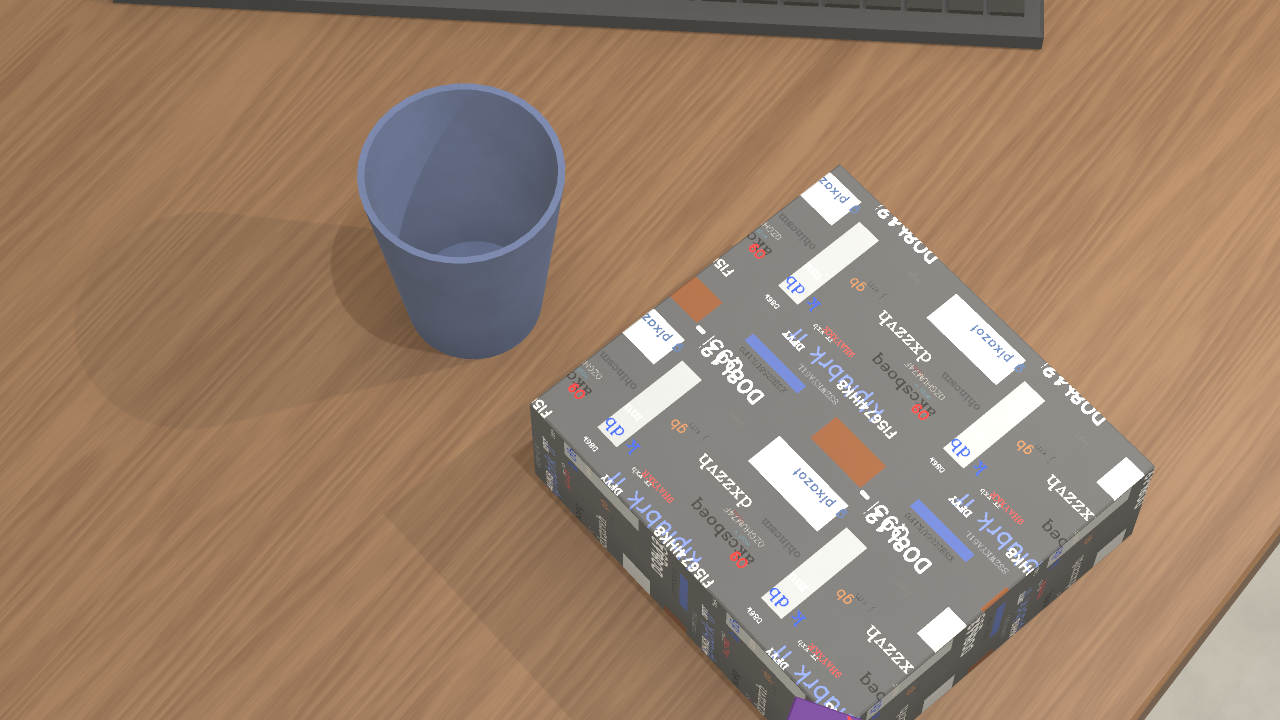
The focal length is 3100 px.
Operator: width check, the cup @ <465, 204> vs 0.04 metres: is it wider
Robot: yes
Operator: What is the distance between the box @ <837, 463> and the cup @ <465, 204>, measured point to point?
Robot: My estimate is 0.2 metres.
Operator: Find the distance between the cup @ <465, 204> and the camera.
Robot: It's about 1.4 metres away.
